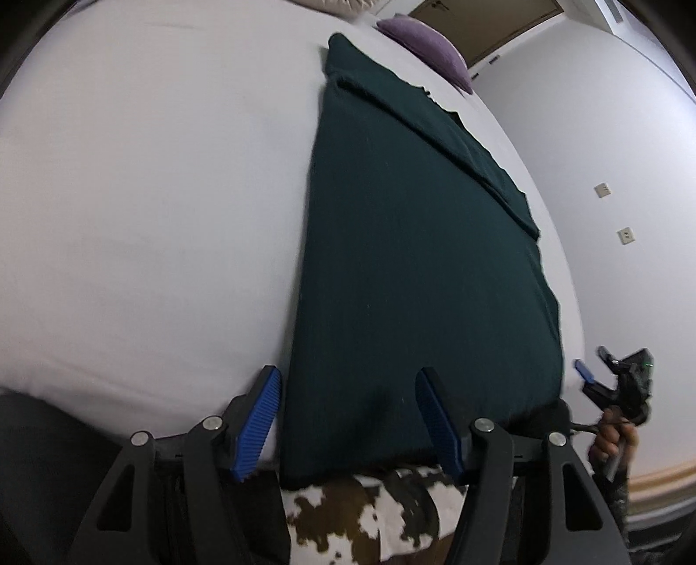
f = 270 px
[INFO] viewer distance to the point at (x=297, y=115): 19.4 centimetres
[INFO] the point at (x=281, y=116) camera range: 18.3 centimetres
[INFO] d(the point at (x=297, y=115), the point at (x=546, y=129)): 212.1 centimetres
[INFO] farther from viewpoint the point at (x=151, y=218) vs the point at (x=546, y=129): the point at (x=546, y=129)
